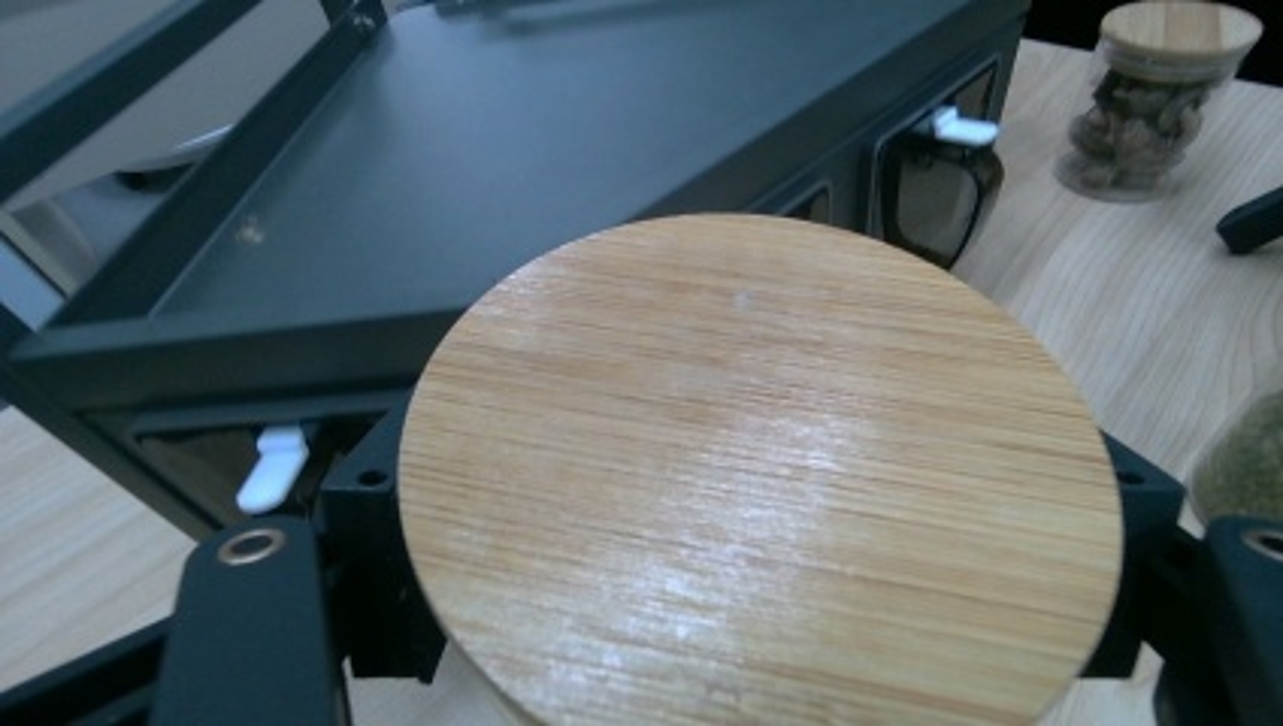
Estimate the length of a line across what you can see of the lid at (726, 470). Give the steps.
Physical size ≈ 7.3 cm
Edges: (400, 470), (1112, 470)
Size in the image = 1112 - 400 = 712 px
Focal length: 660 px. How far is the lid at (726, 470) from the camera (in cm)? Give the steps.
Distance = focal length × physical size / size in the image = 660 × 7.3 / 712 = 6.8 cm
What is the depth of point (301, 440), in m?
0.155
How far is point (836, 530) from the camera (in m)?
0.062
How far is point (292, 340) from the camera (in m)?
0.145
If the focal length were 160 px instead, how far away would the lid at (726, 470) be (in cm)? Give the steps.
Distance = focal length × physical size / size in the image = 160 × 7.3 / 712 = 1.6 cm
